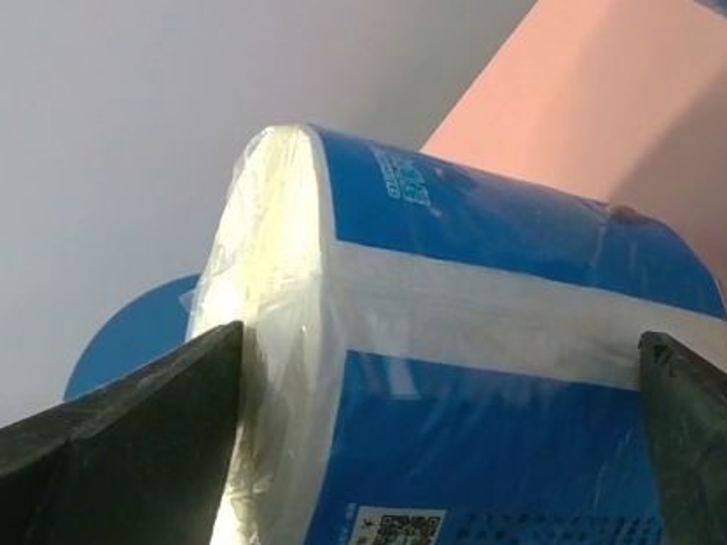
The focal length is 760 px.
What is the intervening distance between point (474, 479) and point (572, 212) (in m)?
0.060

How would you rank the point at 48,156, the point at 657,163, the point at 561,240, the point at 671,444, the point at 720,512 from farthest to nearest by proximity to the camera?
the point at 48,156 > the point at 657,163 > the point at 561,240 > the point at 671,444 > the point at 720,512

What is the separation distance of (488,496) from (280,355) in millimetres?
42

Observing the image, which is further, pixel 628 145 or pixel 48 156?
pixel 48 156

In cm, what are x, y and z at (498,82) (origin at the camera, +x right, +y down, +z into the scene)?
(5.7, -8.0, 31.2)

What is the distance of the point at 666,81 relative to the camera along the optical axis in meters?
0.207

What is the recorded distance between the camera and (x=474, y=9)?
14.74 inches

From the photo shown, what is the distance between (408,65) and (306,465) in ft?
1.055

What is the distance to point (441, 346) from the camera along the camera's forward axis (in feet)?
0.407

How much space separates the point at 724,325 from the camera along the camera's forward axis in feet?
0.514

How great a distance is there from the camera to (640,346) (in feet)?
0.461

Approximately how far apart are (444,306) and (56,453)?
61 mm

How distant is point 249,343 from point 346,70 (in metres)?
0.293

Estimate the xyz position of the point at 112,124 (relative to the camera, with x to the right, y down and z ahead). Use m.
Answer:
(-0.137, -0.082, 0.441)

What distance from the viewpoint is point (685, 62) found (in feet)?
0.656

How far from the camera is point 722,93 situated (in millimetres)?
183

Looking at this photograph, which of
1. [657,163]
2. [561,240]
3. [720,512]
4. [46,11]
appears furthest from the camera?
[46,11]

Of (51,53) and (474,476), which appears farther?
(51,53)

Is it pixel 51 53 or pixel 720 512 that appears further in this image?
pixel 51 53

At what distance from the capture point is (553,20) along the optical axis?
27.8 centimetres

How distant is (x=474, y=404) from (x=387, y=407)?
0.050ft

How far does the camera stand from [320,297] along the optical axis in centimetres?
12.1

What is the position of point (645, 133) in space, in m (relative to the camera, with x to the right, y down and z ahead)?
(0.083, -0.041, 0.212)
